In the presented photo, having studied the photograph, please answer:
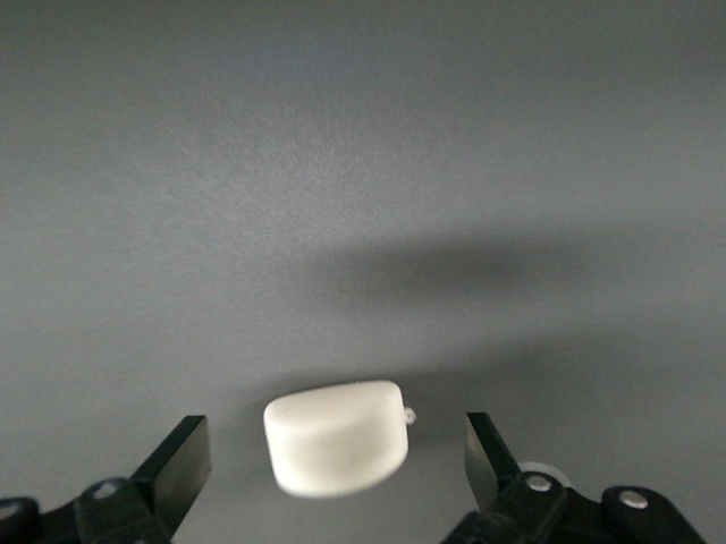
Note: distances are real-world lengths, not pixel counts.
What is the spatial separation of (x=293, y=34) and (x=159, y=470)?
0.581 ft

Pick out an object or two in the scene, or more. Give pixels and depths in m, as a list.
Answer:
- bun (336, 439): 0.183 m
- dark desk (364, 170): 0.198 m

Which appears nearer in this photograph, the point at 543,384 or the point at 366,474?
the point at 366,474

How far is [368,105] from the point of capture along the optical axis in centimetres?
19.4

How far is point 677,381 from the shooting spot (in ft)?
0.674

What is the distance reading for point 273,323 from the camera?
0.206 meters

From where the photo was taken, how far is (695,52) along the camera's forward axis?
0.189m

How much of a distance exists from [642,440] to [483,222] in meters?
0.130

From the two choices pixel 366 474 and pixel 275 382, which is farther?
pixel 275 382

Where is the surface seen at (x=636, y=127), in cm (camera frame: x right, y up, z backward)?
(12.0, 6.6, -19.3)

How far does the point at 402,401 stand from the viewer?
0.204m

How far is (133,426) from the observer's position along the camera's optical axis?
0.213m

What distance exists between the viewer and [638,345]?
0.204 metres

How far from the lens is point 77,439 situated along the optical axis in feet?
0.703

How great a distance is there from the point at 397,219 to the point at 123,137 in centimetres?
13.0

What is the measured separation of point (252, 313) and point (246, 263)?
23 millimetres

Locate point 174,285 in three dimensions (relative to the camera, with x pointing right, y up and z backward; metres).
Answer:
(-0.090, -0.004, -0.205)
